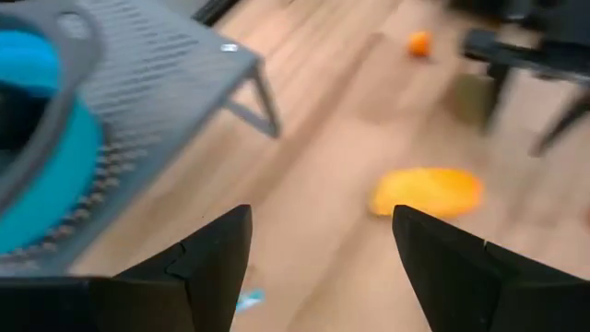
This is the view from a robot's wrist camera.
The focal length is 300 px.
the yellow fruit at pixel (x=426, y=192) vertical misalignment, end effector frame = down by 8 centimeters
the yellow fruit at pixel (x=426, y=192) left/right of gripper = right
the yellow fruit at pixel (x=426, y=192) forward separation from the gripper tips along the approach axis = 20 centimeters
